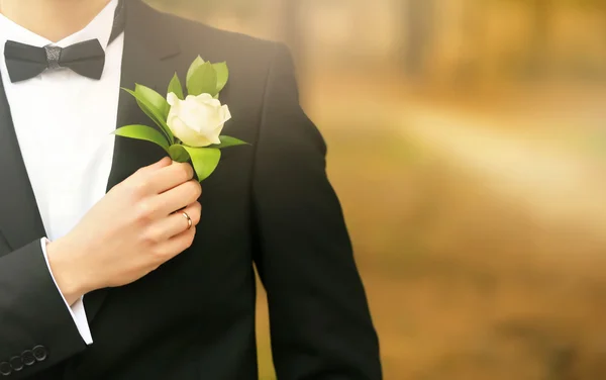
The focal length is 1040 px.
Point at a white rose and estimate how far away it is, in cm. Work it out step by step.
Pixel: (197, 119)
Edges: (169, 112), (222, 125)
Apparent span = sqrt((222 - 169)**2 + (125 - 112)**2) = 55 px
Real span ~ 5.1 cm
Distance = focal length * real span / apparent span = 1040 * 5.1 / 55 = 96.4 cm
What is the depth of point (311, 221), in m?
1.078
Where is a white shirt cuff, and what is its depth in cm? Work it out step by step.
Pixel: (74, 307)
Edges: (41, 240), (91, 344)
Apparent span = sqrt((91 - 41)**2 + (344 - 240)**2) = 115 px
Real span ~ 10.9 cm
Distance = focal length * real span / apparent span = 1040 * 10.9 / 115 = 98.6 cm
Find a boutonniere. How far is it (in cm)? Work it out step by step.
Pixel: (187, 117)
Edges: (176, 161), (203, 60)
Apparent span = sqrt((203 - 176)**2 + (161 - 60)**2) = 105 px
Real span ~ 9.9 cm
Distance = focal length * real span / apparent span = 1040 * 9.9 / 105 = 98.1 cm
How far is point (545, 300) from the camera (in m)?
1.148
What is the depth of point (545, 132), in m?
1.130
